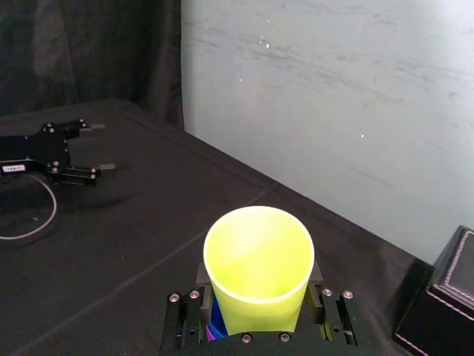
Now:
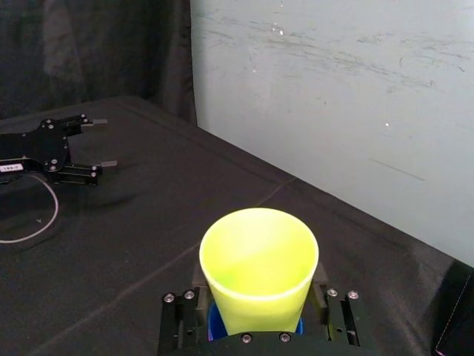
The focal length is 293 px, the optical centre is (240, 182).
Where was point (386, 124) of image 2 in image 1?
[362, 136]
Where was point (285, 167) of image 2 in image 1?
[268, 172]
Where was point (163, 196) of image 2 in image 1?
[155, 197]
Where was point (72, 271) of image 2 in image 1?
[71, 266]
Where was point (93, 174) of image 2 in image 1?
[93, 176]
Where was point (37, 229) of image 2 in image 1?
[36, 227]
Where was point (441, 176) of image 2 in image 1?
[409, 184]
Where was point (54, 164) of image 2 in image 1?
[56, 166]
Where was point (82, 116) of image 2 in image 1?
[81, 121]
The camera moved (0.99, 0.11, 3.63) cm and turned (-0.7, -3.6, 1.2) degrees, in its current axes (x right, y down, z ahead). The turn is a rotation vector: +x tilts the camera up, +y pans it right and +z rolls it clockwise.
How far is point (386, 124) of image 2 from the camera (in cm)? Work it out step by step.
Same point in image 1: (362, 136)
Lens distortion: small
Corrected for the turn = (362, 136) rotated by (0.7, 3.6, -1.2) degrees = (383, 128)
Parallax in y = 128 - 124 = 4 px, too small to triangulate
Estimated depth ≈ 62.1 cm
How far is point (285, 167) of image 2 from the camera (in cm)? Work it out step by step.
Same point in image 1: (268, 172)
Lens distortion: small
Corrected for the turn = (268, 172) rotated by (0.7, 3.6, -1.2) degrees = (286, 168)
Parallax in x = 286 - 285 = 1 px, too small to triangulate
Estimated depth ≈ 88.7 cm
